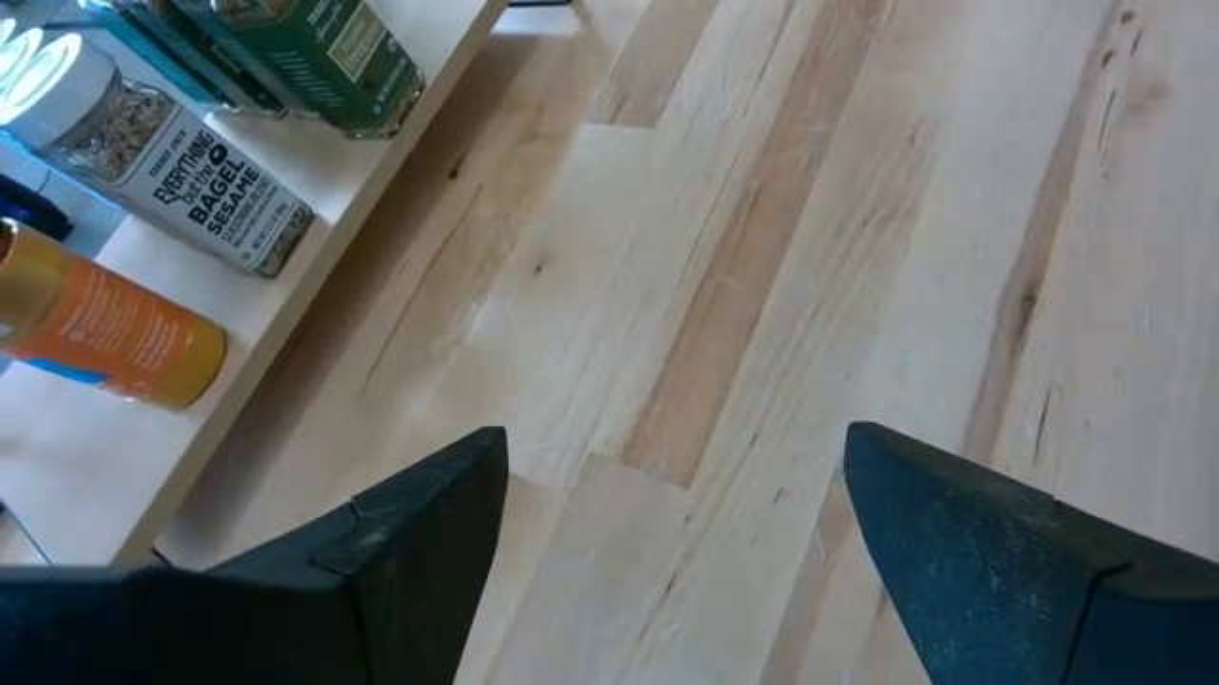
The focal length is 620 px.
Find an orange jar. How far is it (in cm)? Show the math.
Location: (105, 330)
Endpoints: (69, 378), (120, 276)
Span in pixels = √((120 − 69)² + (378 − 276)²) = 114 px
True span ≈ 4.5 cm
Distance from the camera = focal length × true span ÷ span in pixels = 620 × 4.5 ÷ 114 = 24.5 cm
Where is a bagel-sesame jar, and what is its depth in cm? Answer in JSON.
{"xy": [181, 168], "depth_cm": 25.5}
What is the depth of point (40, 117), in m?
0.218
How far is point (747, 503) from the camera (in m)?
0.213
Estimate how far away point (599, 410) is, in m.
0.251
